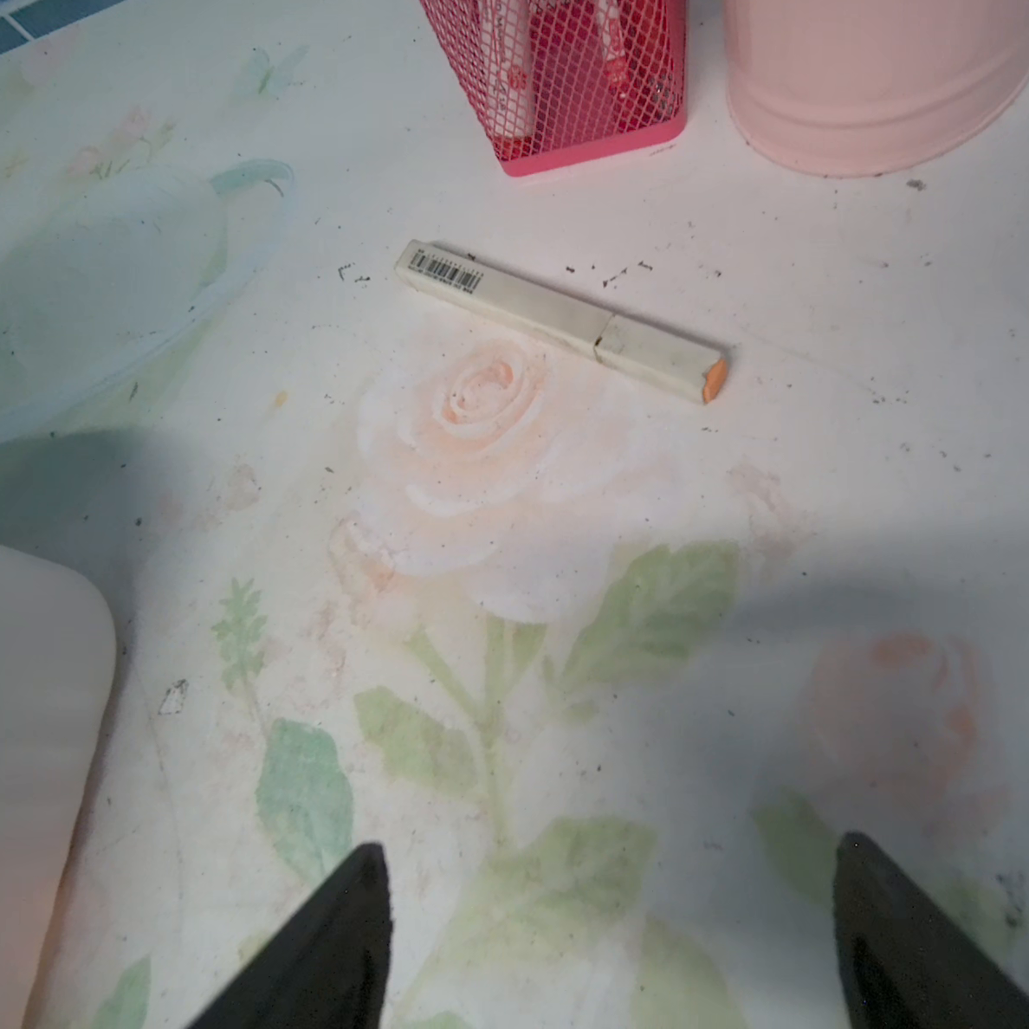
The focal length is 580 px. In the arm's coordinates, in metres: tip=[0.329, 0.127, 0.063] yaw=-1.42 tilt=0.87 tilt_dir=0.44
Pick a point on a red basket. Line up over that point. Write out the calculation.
Red basket: at (566, 63)
Going straight down, the gripper lands at: (667, 829)
Offset right in the image: about -0.019 m
Offset up in the image: about 0.210 m
Image right, in the arm's axes = (cos(yaw), sin(yaw)) = (cos(-1.42), sin(-1.42)) = (0.150, -0.989)
Image up, in the arm's axes = (-sin(yaw), cos(yaw)) = (0.989, 0.150)
Move = offset right * image right + offset up * image up = -0.019 * (0.150, -0.989) + 0.210 * (0.989, 0.150) = (0.205, 0.050) m
Goal = tip + move = (0.329, 0.127) + (0.205, 0.050) = (0.534, 0.177) m
Distance to move = sqrt(0.205^2 + 0.050^2) = 0.211 m
Lined up already (within 0.02 m)? 0.211 >= 0.02, so no
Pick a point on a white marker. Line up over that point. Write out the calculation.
White marker: at (665, 359)
Going straight down, the gripper lands at: (667, 829)
Offset right in the image: about 0.006 m
Offset up in the image: about 0.117 m
Image right, in the arm's axes = (cos(yaw), sin(yaw)) = (cos(-1.42), sin(-1.42)) = (0.150, -0.989)
Image up, in the arm's axes = (-sin(yaw), cos(yaw)) = (0.989, 0.150)
Move = offset right * image right + offset up * image up = 0.006 * (0.150, -0.989) + 0.117 * (0.989, 0.150) = (0.117, 0.012) m
Goal = tip + move = (0.329, 0.127) + (0.117, 0.012) = (0.446, 0.139) m
Distance to move = sqrt(0.117^2 + 0.012^2) = 0.118 m
Lined up already (within 0.02 m)? 0.118 >= 0.02, so no
